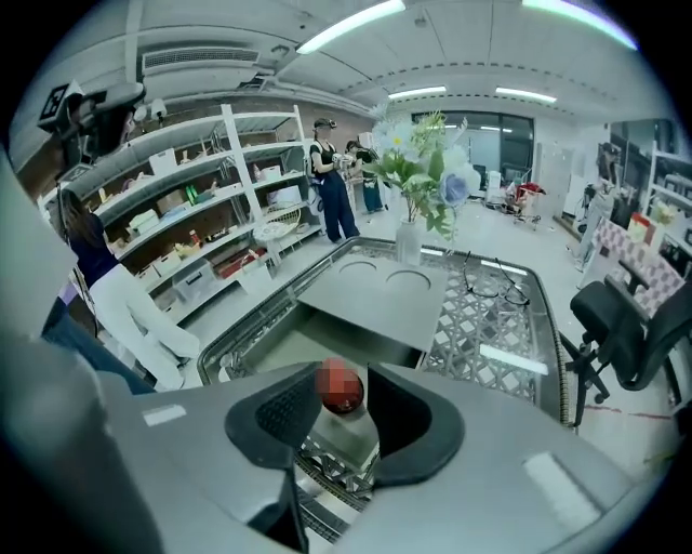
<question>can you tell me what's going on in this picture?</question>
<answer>a gripper is holding a small red object over an open grey box on a table, in a bright room with shelves and a few people in the background.</answer>
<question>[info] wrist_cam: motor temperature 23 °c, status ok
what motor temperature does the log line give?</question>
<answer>the log gives a motor temperature of 23 °c.</answer>
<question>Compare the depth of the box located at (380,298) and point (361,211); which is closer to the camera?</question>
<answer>The box located at (380,298)</answer>
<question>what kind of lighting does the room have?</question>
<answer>bright ceiling strip lights</answer>
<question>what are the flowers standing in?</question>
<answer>a clear vase</answer>
